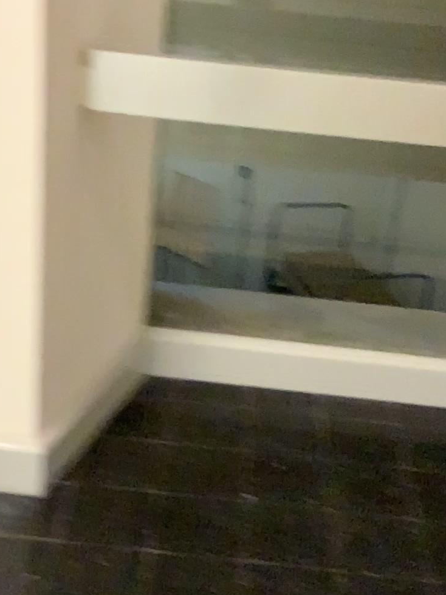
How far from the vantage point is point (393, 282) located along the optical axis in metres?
2.90

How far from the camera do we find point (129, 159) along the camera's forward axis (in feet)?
7.33

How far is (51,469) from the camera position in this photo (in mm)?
2197

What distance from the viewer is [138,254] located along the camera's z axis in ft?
8.04

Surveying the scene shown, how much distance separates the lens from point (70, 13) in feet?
6.11

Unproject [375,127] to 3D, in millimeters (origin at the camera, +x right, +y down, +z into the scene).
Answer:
(311, -347, 1973)

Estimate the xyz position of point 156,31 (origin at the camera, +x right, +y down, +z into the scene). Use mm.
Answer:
(-156, -625, 2272)

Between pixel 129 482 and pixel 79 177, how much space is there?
72 cm

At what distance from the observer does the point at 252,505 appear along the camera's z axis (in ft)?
7.28

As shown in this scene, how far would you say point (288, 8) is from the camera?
2.30 meters

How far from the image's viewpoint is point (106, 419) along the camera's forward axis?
243 cm

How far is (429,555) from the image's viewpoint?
6.92ft

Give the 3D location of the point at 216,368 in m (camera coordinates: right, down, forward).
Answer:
(-0.02, 0.20, 2.65)
